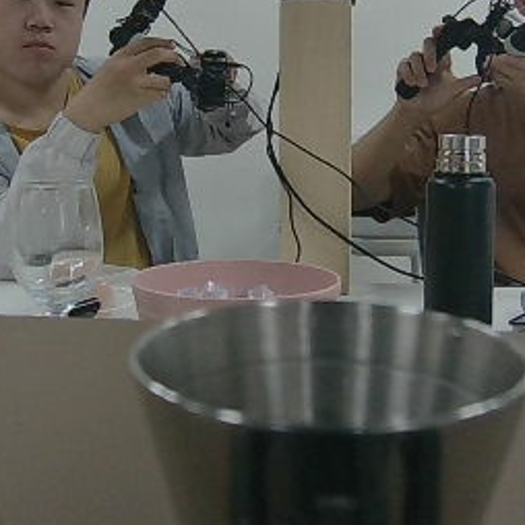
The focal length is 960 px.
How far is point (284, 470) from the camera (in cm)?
19.0
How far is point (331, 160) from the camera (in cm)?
126.4
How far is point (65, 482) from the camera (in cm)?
41.3
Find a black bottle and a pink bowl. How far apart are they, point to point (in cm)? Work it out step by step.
Black bottle: pixel (459, 191), depth ≈ 96.8 cm
Pink bowl: pixel (193, 273), depth ≈ 96.1 cm
Gap in the image plane ≈ 28.1 cm
Depth gap = 96.8 − 96.1 = 0.7 cm
Total distance = √(gap in the image plane² + depth gap²) = √(28.1² + 0.7²) = 28.1 cm
